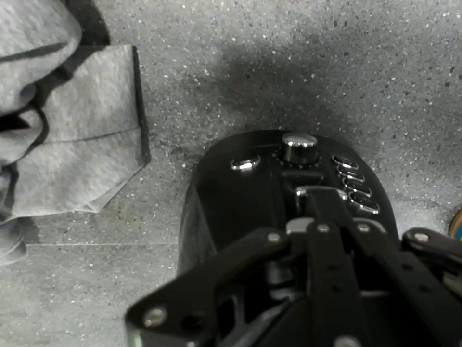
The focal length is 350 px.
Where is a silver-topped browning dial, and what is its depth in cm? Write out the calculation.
Pixel: (300, 146)
Endpoints: (281, 149), (314, 150)
Size in the image = √((314 − 281)² + (150 − 149)²) = 33 px
Physical size ≈ 2.2 cm
Distance from the camera = focal length × physical size ÷ size in the image = 350 × 2.2 ÷ 33 = 23.3 cm
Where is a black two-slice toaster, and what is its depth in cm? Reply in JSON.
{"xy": [235, 197], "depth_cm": 21.2}
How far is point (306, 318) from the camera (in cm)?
8.7
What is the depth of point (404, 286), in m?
0.090
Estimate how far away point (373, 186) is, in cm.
24.2
